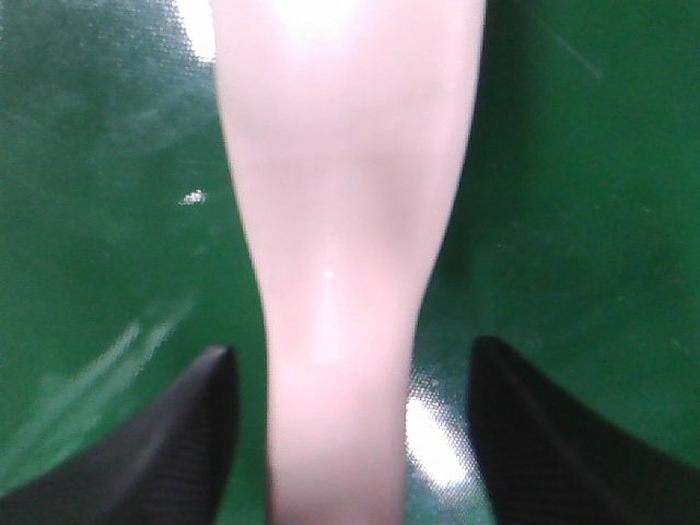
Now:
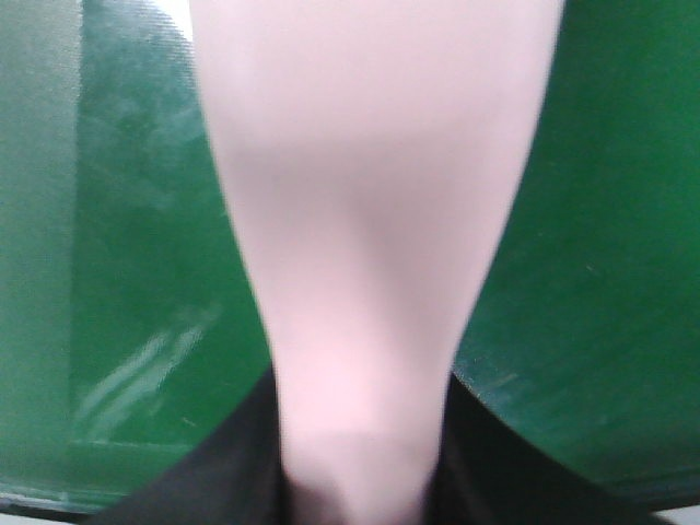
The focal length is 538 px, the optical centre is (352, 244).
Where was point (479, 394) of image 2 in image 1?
hidden
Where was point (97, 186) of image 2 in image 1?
[25, 207]
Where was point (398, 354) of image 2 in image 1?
moved
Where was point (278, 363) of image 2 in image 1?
moved
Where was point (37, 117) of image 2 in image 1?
out of view
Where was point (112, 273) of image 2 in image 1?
[45, 322]
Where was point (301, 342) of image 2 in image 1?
moved
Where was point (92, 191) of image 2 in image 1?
[17, 214]
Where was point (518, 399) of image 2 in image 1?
hidden
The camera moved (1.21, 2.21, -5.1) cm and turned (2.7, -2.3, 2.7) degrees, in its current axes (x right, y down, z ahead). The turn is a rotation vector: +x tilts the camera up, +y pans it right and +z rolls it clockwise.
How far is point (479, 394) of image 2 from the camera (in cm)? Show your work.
Same point in image 1: hidden, so can't triangulate
Depth by eye: about 21.3 cm
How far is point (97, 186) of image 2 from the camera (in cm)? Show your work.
Same point in image 1: (25, 207)
Lens distortion: small
With the camera's turn undone = (25, 207) rotated by (-2.7, 2.3, -2.7) degrees = (54, 248)
Disparity in y = 248 - 186 = 62 px
Pixels from centre = 248 - 244 = 4 px
Depth = (focal length * move down - pixels from centre * move ahead) / disparity = (538 * 2.21 - 4 * (-5.1)) / 62 = (1188.98 - (-20.4)) / 62 = 1209.38 / 62 = 19.5 cm
